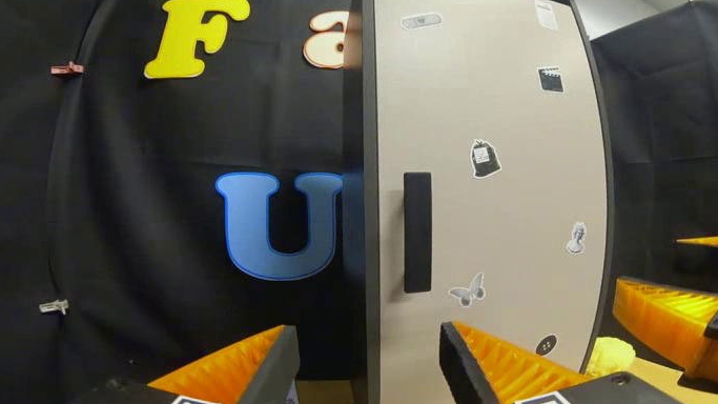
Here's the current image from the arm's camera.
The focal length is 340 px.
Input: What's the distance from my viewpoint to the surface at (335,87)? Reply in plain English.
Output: The z-distance from the camera to the surface at (335,87) is 87.0cm.
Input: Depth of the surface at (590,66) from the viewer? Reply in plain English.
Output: The surface at (590,66) appears at a camera distance of 42.4cm.
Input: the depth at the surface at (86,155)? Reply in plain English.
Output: Judging by eye, the surface at (86,155) is 65.4cm from the camera.
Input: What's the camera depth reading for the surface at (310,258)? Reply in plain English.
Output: The surface at (310,258) lies at roughly 81.4cm from the camera.
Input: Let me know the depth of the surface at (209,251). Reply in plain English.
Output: The camera depth at the surface at (209,251) is 76.5cm.
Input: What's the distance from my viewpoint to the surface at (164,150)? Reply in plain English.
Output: The surface at (164,150) has a depth from the camera of 73.6cm.
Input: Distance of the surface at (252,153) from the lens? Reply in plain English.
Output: The range from the camera to the surface at (252,153) is 79.9cm.
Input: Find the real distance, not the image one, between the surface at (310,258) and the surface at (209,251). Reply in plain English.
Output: Measured point to point, the surface at (310,258) and the surface at (209,251) are 25.2cm apart.
